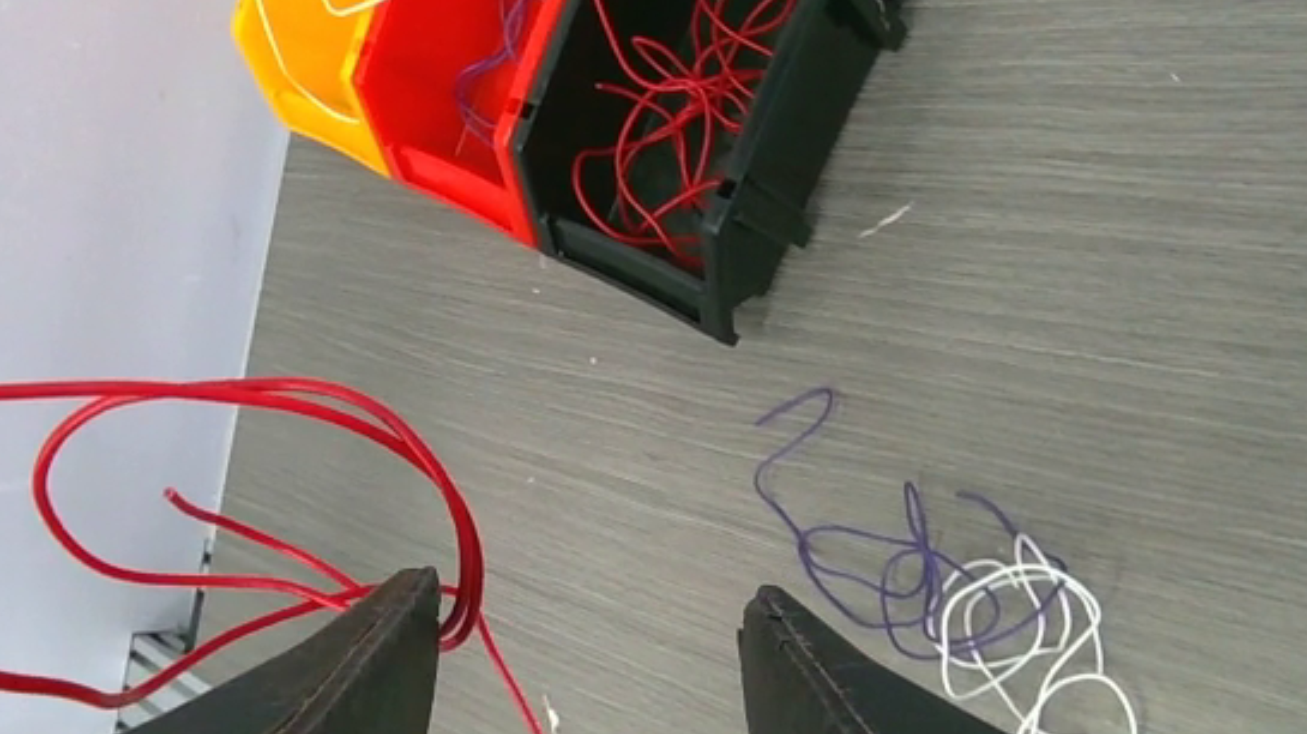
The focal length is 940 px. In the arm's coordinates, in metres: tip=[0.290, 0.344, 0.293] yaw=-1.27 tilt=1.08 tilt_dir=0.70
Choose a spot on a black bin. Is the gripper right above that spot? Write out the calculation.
Black bin: at (842, 22)
Going straight down, the gripper lands at: (1001, 583)
Gap right in the picture ≈ -0.039 m
Gap up in the picture ≈ 0.216 m
Picture right, in the arm's axes = (cos(yaw), sin(yaw)) = (cos(-1.27), sin(-1.27)) = (0.296, -0.955)
Picture up, in the arm's axes = (-sin(yaw), cos(yaw)) = (0.955, 0.296)
Move = gap right * picture right + gap up * picture up = -0.039 * (0.296, -0.955) + 0.216 * (0.955, 0.296) = (0.195, 0.101) m
Goal = tip + move = (0.290, 0.344) + (0.195, 0.101) = (0.485, 0.445) m
Length of the move = sqrt(0.195^2 + 0.101^2) = 0.220 m
Lined up (within 0.02 m)? 0.220 >= 0.02, so no
